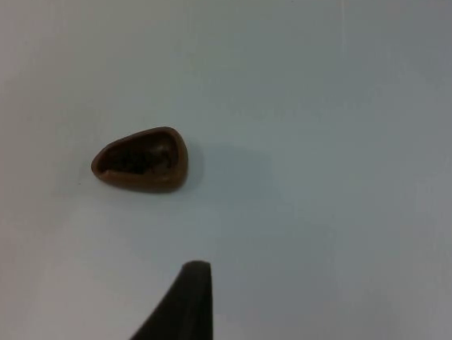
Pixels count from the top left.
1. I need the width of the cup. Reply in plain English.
From the image, the width of the cup is estimated at 9.3 cm.
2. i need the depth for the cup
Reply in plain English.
Looking through the camera, the cup is about 50.2 cm away.
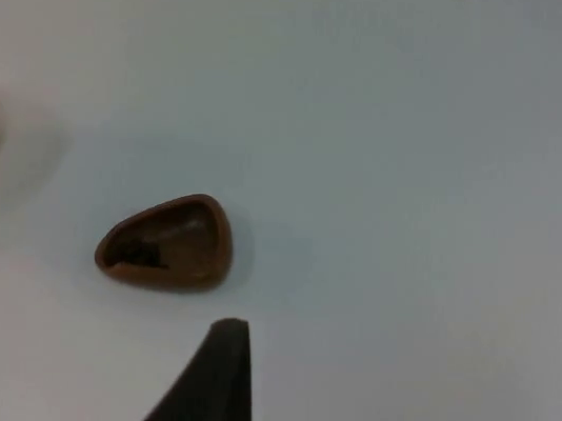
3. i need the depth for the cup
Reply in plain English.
Looking through the camera, the cup is about 46.8 cm away.
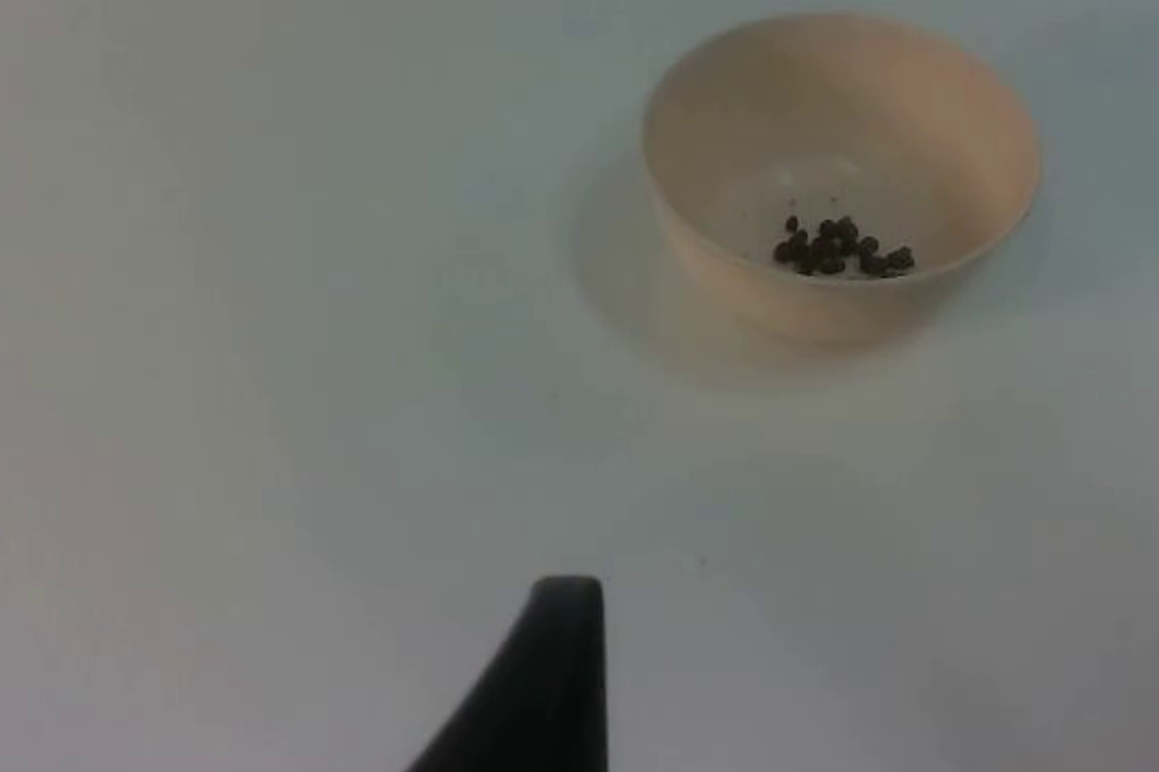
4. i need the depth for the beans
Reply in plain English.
Looking through the camera, the beans is about 52.2 cm away.
